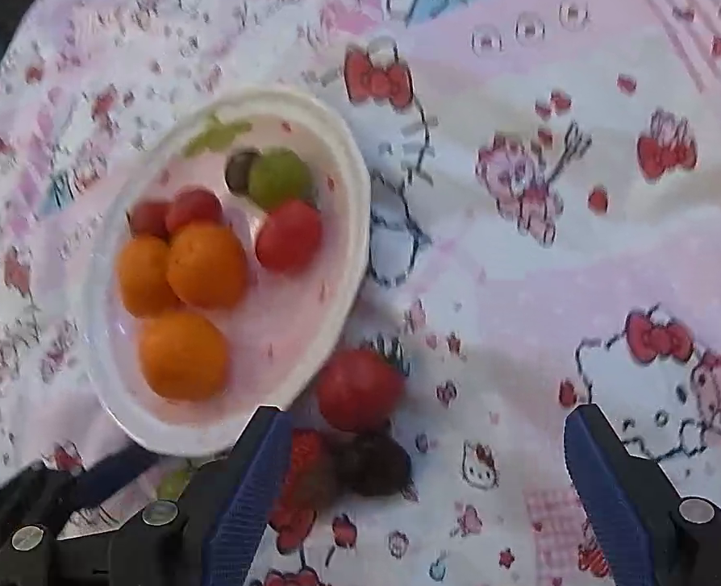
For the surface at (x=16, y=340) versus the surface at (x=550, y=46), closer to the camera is the surface at (x=550, y=46).
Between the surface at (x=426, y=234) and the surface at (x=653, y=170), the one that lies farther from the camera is the surface at (x=426, y=234).
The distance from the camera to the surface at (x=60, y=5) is 43.0 centimetres.
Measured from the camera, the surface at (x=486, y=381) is 16.9 centimetres away.
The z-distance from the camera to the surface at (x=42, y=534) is 7.1 centimetres.
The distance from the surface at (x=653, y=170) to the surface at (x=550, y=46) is 7.6 centimetres.
